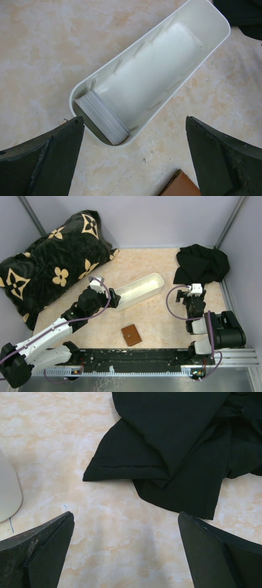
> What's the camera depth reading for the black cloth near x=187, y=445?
Around 209 mm
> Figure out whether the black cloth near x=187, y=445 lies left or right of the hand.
Right
